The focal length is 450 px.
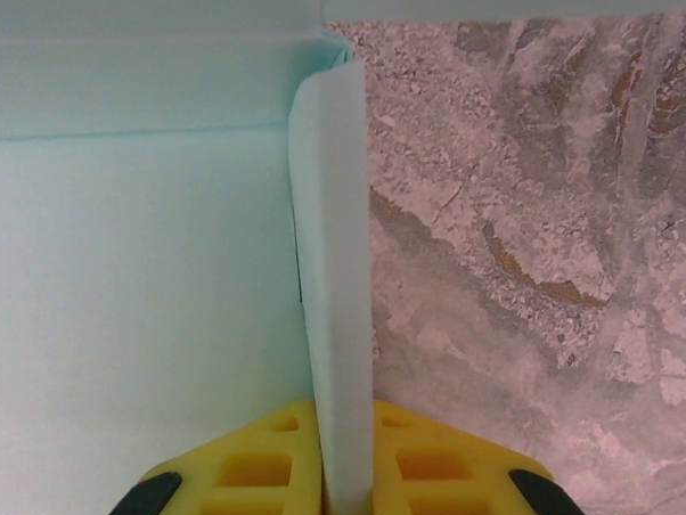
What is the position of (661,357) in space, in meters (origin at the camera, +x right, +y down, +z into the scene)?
(0.085, 0.027, 0.118)

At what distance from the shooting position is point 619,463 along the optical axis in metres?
0.12

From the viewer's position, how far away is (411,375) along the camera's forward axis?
10.3cm

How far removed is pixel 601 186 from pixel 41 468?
0.456 feet

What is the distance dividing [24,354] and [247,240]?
49 mm

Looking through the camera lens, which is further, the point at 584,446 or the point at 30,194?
the point at 584,446

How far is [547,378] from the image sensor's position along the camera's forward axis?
0.366ft

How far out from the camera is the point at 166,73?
82mm

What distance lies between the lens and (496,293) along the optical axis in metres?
0.10

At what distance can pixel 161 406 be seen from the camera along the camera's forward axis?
92mm

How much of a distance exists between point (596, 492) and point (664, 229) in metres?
0.07

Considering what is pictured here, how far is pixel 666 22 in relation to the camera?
0.11m

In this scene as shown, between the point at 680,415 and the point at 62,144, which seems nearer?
the point at 62,144

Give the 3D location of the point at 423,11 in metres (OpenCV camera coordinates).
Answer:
(0.017, -0.052, 0.093)

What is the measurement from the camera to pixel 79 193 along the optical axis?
0.08 m

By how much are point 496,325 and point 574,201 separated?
0.116 ft

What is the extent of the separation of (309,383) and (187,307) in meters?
0.03

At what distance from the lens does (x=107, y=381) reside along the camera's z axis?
8.9 centimetres

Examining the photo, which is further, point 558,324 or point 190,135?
point 558,324

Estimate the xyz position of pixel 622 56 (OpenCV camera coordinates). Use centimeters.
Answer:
(6.6, -4.8, 10.5)

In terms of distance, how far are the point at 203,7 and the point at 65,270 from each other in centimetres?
5.7
